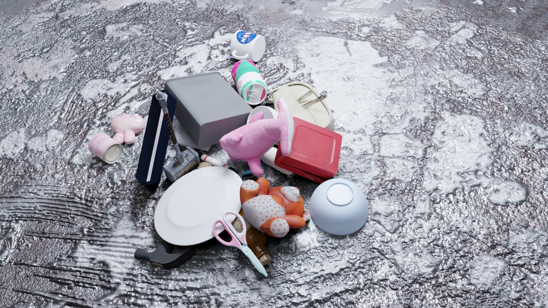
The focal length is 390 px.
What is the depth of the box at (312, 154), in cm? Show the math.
Opposite edges: (278, 144), (338, 167)
Real span ≈ 16.7 cm
Apparent span = √((338 − 278)² + (167 − 144)²) = 64 px
Depth = focal length × real span / apparent span = 390 × 16.7 / 64 = 101.8 cm
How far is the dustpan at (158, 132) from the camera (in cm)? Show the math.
Opposite edges: (166, 91), (146, 185)
Real span ≈ 26.0 cm
Apparent span = √((166 − 146)² + (185 − 91)²) = 96 px
Depth = focal length × real span / apparent span = 390 × 26.0 / 96 = 105.6 cm
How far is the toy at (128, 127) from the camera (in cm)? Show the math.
Opposite edges: (110, 125), (145, 125)
Real span ≈ 10.7 cm
Apparent span = 145 − 110 = 35 px
Depth = focal length × real span / apparent span = 390 × 10.7 / 35 = 119.2 cm
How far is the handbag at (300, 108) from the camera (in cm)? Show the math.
Opposite edges: (266, 96), (334, 120)
Real span ≈ 21.1 cm
Apparent span = √((334 − 266)² + (120 − 96)²) = 72 px
Depth = focal length × real span / apparent span = 390 × 21.1 / 72 = 114.3 cm
